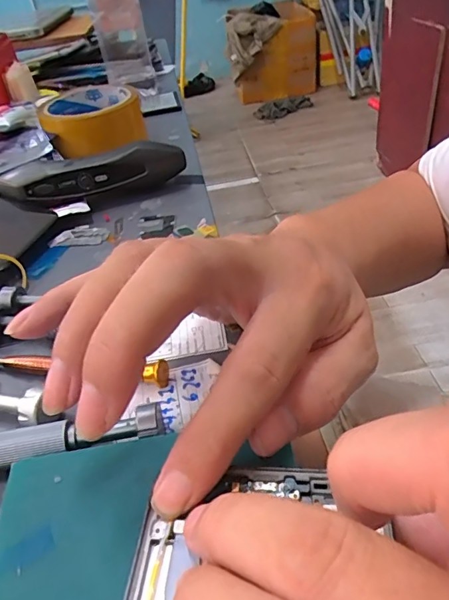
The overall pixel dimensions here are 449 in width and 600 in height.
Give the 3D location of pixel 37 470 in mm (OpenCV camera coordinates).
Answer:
(-71, 65, 174)

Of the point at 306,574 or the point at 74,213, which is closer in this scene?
the point at 306,574

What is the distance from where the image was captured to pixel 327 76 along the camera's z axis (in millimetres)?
2526

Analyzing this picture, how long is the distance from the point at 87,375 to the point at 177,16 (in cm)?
210.0

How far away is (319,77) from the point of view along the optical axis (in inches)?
99.98

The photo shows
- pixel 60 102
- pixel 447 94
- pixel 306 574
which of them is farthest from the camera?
pixel 447 94

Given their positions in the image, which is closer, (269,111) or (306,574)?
(306,574)

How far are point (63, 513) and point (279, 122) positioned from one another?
246.3cm

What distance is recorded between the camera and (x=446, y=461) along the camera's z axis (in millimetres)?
82

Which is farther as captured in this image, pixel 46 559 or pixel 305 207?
pixel 305 207

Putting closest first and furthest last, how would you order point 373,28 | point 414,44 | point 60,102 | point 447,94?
1. point 60,102
2. point 447,94
3. point 414,44
4. point 373,28

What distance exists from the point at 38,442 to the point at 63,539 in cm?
4.9

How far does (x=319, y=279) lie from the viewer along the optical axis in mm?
179

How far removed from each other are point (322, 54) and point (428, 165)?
2.439 metres

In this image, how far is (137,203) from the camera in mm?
363

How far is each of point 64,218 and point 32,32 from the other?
1.012 meters

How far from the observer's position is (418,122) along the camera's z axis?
1753 mm

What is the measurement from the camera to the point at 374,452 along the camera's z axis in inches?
3.73

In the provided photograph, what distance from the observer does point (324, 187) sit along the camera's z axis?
1.846 meters

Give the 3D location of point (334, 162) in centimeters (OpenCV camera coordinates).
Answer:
(47.5, -59.3, 197.1)

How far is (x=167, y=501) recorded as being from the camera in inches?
5.80

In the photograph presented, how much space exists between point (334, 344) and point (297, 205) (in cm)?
164.6

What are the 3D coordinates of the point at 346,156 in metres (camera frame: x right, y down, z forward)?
(0.531, -0.623, 1.986)
